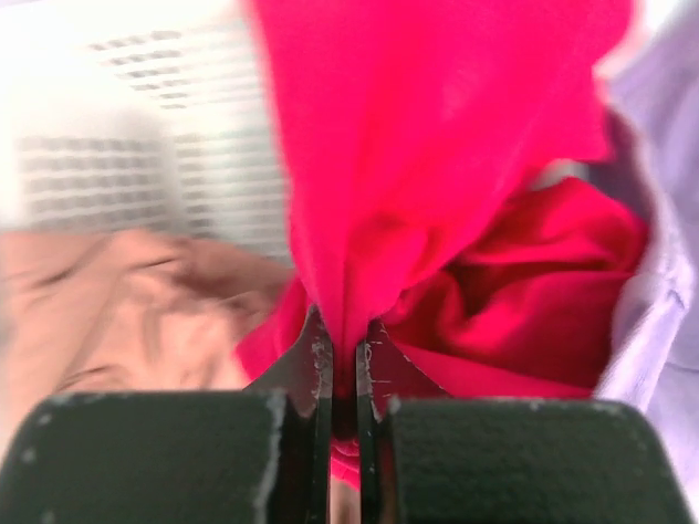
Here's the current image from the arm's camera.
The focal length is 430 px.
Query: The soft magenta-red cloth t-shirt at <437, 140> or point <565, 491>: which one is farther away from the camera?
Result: The soft magenta-red cloth t-shirt at <437, 140>
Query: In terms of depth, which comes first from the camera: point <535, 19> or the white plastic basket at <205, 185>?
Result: Point <535, 19>
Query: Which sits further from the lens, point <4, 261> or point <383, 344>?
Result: Point <4, 261>
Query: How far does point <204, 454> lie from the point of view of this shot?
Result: 3.2 centimeters
